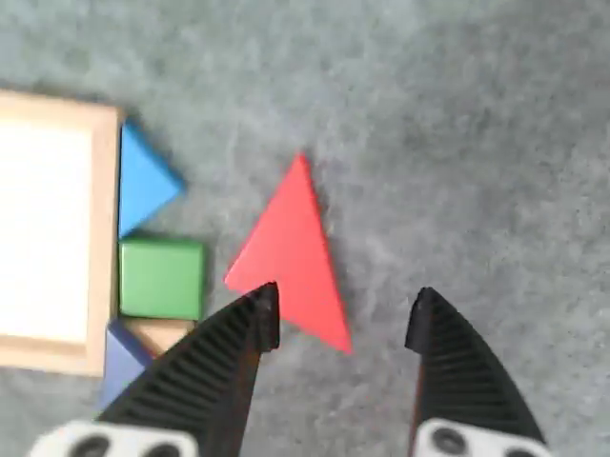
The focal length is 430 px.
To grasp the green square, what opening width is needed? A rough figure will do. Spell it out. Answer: Four centimetres.
